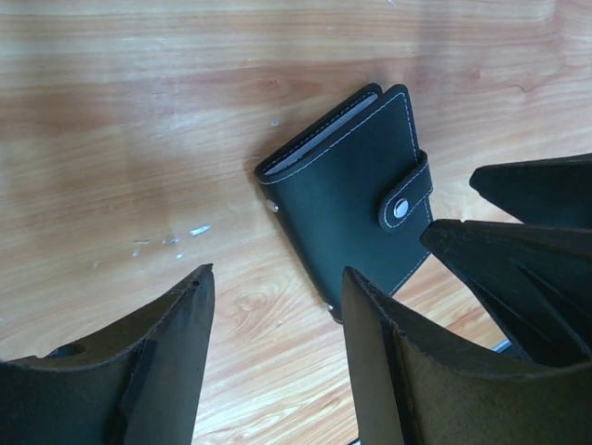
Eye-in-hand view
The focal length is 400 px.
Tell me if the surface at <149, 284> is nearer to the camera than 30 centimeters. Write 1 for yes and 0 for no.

1

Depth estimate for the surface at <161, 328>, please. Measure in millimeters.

85 millimeters

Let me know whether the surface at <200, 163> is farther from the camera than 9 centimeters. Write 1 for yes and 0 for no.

1

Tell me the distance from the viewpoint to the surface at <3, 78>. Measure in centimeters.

10.9 centimeters

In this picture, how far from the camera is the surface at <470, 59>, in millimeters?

221 millimeters

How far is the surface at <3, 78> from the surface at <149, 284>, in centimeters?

8.6 centimeters

